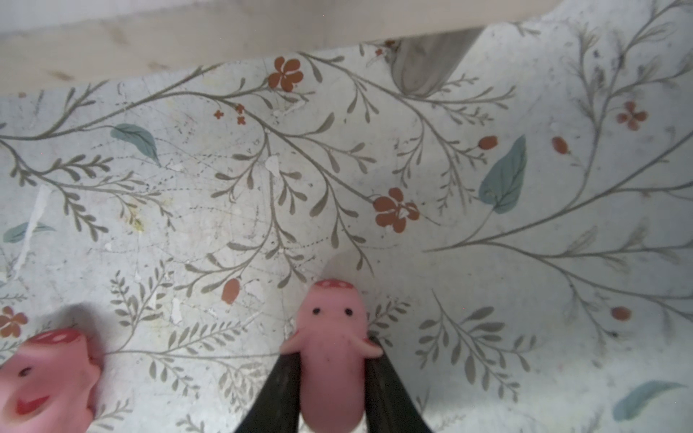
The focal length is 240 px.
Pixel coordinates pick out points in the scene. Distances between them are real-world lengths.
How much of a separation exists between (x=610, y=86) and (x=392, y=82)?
0.310 ft

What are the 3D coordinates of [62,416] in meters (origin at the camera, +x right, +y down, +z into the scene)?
(-0.101, 0.072, 0.090)

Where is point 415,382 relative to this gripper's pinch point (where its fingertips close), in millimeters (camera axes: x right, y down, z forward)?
(36, 19, 10)

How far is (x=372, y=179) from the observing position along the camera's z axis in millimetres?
107

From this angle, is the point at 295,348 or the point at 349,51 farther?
the point at 349,51

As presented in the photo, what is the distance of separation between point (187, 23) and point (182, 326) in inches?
4.28

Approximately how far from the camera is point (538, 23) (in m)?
0.11

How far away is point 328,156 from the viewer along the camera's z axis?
108 mm

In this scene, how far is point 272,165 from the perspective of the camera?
0.11 m

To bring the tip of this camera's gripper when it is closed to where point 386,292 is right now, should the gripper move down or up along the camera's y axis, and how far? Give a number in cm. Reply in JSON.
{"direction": "up", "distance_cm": 1.7}

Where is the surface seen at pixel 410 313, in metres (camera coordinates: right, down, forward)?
(0.033, 0.042, 0.105)

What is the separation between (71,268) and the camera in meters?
0.11

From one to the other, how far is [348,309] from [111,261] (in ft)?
0.36

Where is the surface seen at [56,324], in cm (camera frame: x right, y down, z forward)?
(-12.5, 4.8, 10.9)

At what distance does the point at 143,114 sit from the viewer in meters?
0.11

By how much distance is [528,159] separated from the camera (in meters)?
0.11

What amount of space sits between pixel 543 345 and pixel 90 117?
0.731 feet

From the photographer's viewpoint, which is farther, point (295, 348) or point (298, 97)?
point (298, 97)

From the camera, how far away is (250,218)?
0.356 feet

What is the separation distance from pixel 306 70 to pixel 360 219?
67 mm

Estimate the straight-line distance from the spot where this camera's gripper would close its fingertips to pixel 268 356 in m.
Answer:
0.03

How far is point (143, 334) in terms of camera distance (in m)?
0.11

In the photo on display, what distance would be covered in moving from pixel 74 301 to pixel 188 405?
6.8 centimetres

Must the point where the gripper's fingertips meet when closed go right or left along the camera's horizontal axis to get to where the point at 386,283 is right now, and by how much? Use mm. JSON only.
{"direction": "right", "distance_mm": 24}
